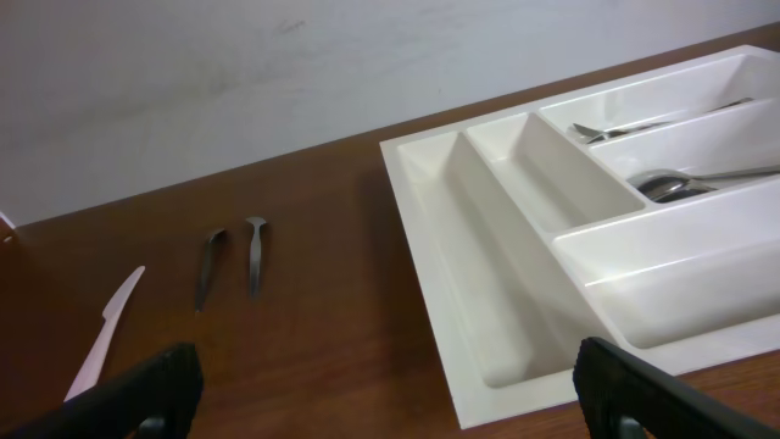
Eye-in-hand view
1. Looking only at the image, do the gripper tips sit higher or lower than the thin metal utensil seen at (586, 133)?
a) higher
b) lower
b)
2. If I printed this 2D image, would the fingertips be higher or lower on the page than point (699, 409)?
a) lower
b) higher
b)
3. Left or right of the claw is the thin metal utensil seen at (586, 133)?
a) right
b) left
a)
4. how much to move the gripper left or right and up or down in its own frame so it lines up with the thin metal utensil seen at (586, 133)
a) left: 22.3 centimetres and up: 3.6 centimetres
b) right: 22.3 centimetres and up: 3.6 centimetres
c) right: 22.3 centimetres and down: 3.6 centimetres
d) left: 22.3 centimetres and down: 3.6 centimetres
c)
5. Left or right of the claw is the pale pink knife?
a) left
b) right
a)
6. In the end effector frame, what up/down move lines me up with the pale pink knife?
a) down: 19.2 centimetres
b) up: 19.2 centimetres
a)
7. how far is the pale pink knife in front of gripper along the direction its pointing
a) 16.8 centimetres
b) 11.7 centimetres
a)
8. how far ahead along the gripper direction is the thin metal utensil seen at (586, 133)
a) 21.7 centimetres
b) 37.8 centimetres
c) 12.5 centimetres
b)
